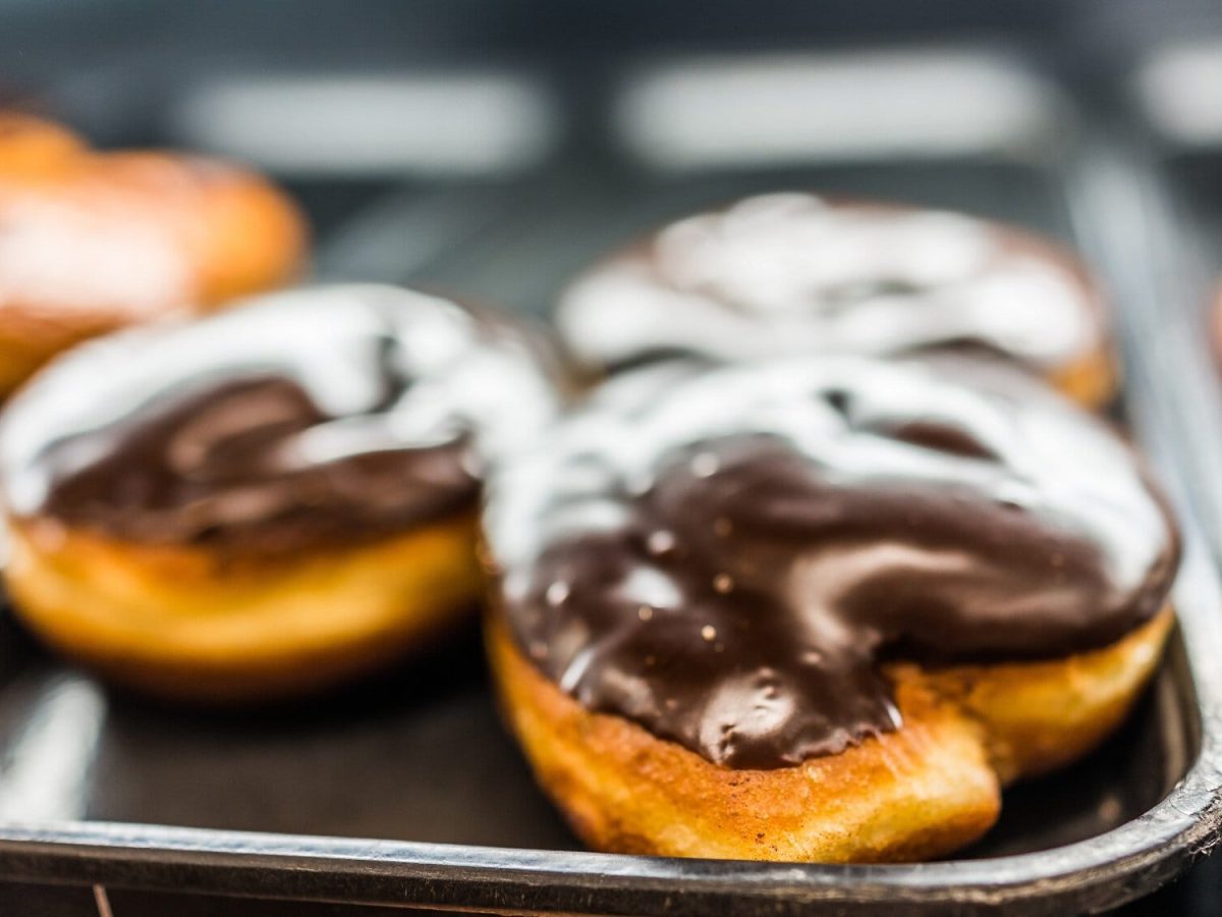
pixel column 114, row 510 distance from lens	11.3 in
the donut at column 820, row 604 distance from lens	9.9 in
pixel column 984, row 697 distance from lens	10.0 in
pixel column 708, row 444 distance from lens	10.9 in
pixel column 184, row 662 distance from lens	11.5 in
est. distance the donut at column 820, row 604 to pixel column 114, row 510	4.3 in
